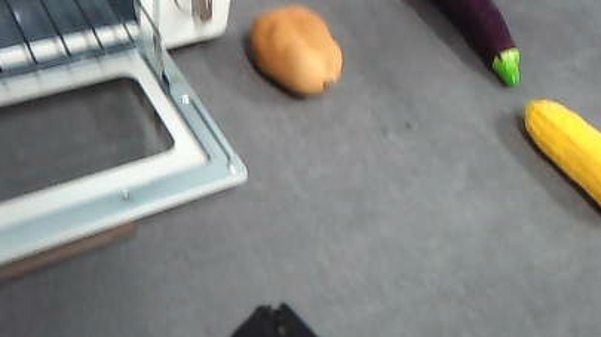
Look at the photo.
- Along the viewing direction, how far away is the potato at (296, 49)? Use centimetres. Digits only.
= 54.9
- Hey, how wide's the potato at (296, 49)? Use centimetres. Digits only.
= 6.6
